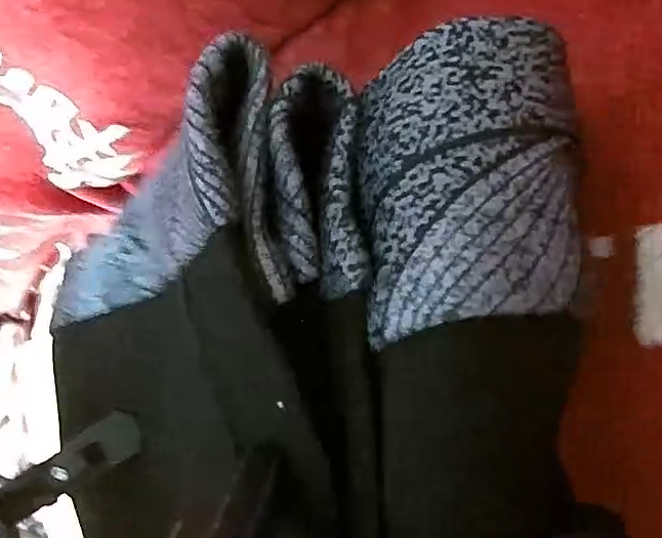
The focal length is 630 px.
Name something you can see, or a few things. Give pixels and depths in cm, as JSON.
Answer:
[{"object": "pants", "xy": [445, 422], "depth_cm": 9.4}]

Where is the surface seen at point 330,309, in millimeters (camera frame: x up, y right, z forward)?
(-7, 0, 111)

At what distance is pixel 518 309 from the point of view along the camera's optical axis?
93 mm

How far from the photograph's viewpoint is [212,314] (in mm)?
118

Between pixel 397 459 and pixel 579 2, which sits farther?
pixel 579 2

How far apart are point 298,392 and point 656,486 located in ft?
0.253

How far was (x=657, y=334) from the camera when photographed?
11.7cm

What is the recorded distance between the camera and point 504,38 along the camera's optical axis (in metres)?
0.097

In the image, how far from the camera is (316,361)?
0.112 meters

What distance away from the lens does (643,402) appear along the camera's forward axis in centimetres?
11.8

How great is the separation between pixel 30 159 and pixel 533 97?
0.436 m

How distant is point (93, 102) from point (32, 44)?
45 mm

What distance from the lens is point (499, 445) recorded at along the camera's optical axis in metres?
0.093

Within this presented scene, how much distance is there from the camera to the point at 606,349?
0.127 m

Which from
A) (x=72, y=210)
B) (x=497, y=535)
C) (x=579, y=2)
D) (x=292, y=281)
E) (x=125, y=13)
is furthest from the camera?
(x=72, y=210)

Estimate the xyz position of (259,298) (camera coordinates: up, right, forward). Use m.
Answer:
(-0.005, -0.013, 0.112)

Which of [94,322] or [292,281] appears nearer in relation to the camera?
[292,281]

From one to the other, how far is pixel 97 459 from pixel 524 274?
0.636ft
